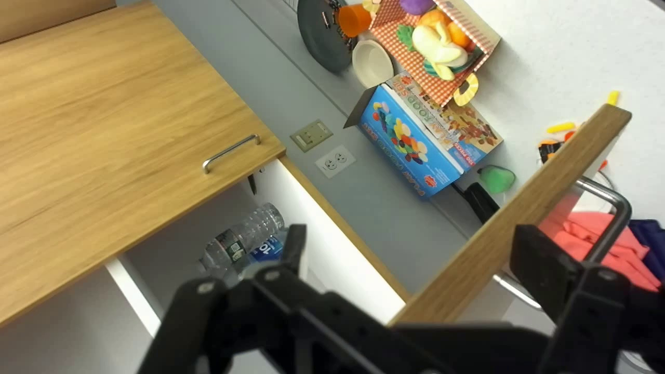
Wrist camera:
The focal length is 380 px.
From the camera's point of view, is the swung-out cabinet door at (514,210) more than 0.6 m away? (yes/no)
No.
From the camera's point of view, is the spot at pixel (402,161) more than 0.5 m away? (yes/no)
Yes.
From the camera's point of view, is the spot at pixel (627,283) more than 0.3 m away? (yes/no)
No.
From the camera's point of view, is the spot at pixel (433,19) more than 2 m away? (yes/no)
No.
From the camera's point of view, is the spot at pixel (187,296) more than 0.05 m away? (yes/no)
Yes.
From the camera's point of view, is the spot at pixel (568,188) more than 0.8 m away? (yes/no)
No.
